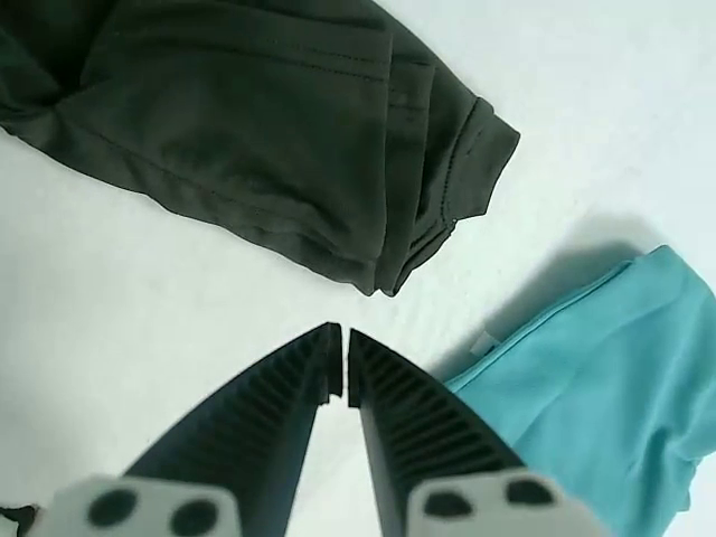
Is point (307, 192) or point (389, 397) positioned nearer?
point (389, 397)

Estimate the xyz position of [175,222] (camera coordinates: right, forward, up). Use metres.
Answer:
(-0.085, 0.223, 0.021)

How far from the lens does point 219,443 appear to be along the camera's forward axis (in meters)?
0.09

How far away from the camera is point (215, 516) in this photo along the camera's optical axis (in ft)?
0.23

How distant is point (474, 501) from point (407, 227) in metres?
0.17

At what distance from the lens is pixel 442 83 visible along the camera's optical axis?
0.22 m

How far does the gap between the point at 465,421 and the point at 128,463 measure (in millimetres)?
202

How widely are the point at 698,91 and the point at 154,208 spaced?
27.6cm

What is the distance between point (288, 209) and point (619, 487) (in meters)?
0.23

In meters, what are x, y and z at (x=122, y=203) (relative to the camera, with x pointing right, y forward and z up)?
(-0.105, 0.217, 0.028)

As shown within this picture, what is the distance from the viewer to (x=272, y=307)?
238 millimetres

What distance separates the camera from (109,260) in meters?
0.22

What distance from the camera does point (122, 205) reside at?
0.22 meters

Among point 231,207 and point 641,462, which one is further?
point 641,462

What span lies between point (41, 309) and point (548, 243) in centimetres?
23.9

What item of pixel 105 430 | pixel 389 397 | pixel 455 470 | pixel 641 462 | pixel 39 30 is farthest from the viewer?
pixel 641 462

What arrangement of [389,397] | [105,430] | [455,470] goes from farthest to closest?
[105,430]
[389,397]
[455,470]

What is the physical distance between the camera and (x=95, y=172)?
0.21 meters

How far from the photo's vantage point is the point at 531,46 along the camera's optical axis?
240 millimetres

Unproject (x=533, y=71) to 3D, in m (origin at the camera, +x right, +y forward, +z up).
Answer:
(0.079, 0.242, 0.095)

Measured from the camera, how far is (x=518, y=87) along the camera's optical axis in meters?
0.24

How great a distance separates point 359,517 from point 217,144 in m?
0.20

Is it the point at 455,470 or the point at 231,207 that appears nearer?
the point at 455,470
